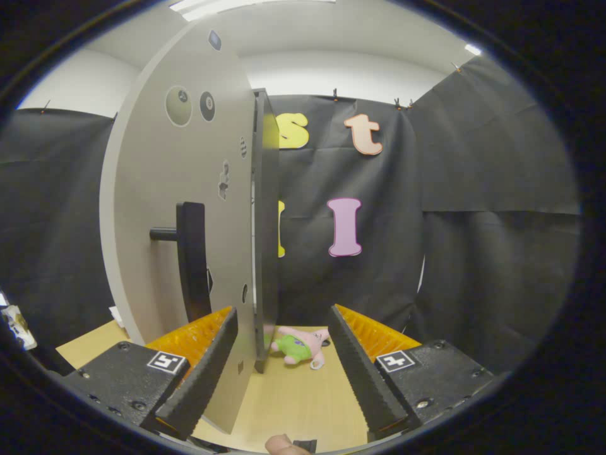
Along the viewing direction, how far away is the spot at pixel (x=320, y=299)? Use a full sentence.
The photo places the spot at pixel (x=320, y=299) at a depth of 94.7 centimeters.
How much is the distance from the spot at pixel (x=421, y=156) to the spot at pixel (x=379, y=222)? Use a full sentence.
The Euclidean distance from the spot at pixel (x=421, y=156) to the spot at pixel (x=379, y=222) measures 47.5 centimeters.
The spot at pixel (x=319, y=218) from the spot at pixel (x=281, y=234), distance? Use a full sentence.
The spot at pixel (x=281, y=234) lies at a distance from the spot at pixel (x=319, y=218) of about 19.3 centimeters.
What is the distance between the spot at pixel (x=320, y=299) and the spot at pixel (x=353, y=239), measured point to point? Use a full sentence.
The direct distance between the spot at pixel (x=320, y=299) and the spot at pixel (x=353, y=239) works out to 36.4 centimeters.
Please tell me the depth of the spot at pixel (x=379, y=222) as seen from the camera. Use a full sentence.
The spot at pixel (x=379, y=222) lies at roughly 92.6 centimeters from the camera.
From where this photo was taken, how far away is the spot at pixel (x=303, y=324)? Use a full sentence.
The range from the camera to the spot at pixel (x=303, y=324) is 96.1 centimeters.
